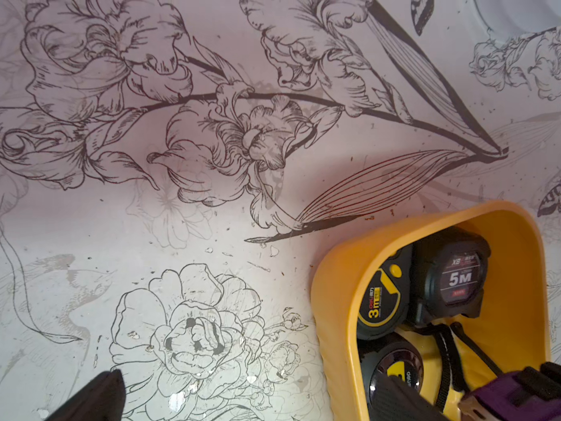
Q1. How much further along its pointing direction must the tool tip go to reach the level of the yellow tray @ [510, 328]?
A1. 9.7 cm.

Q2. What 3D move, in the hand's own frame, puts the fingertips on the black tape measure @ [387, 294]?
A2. Right: 9.4 cm, then down: 3.1 cm, then forward: 8.8 cm.

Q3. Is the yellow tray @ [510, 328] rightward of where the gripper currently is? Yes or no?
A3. Yes.

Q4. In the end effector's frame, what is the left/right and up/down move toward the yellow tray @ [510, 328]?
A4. Right: 20.4 cm, then down: 6.9 cm.

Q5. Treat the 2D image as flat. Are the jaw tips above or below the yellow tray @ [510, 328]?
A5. Below.

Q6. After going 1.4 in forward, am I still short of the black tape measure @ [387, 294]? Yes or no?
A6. Yes.

